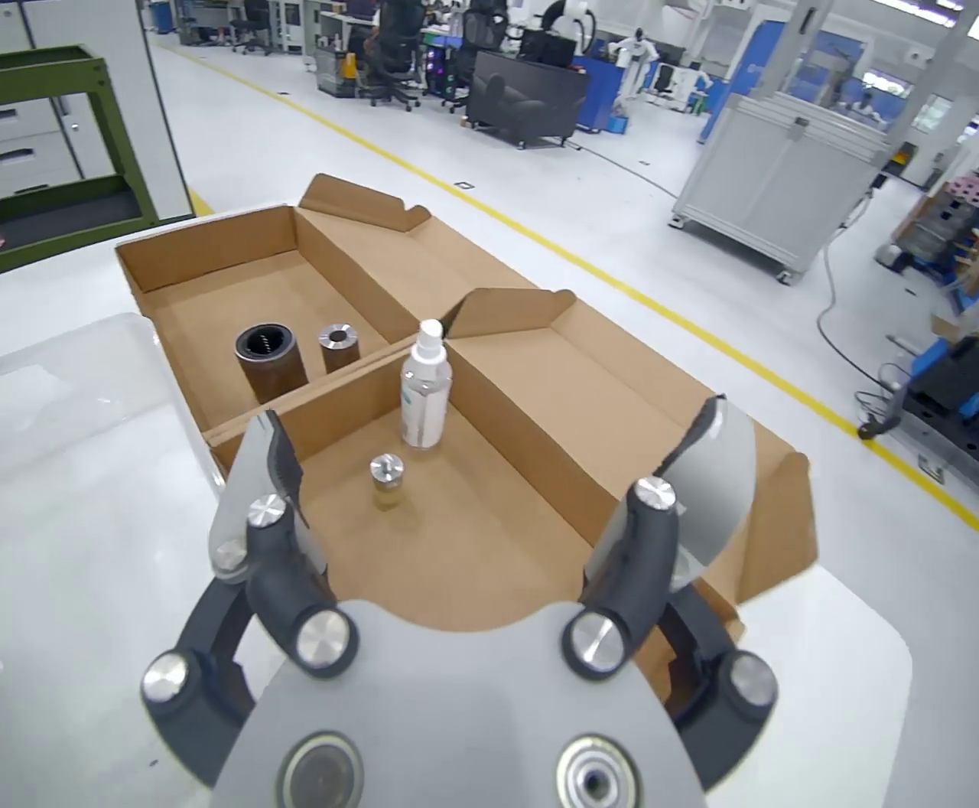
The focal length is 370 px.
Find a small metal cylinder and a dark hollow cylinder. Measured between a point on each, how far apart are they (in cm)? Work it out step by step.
Small metal cylinder: pixel (341, 346), depth ~ 36.3 cm
Dark hollow cylinder: pixel (265, 358), depth ~ 30.5 cm
Offset across the image ~ 4.6 cm
Depth offset = 36.3 - 30.5 = 5.8 cm
Straight-line distance = sqrt(offset across the image**2 + depth offset**2) = sqrt(4.6**2 + 5.8**2) = 7.4 cm
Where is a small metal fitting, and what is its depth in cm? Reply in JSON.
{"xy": [388, 478], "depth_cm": 28.9}
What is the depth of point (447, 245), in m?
0.627
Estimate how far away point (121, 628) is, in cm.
23.7
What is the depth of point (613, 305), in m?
1.768
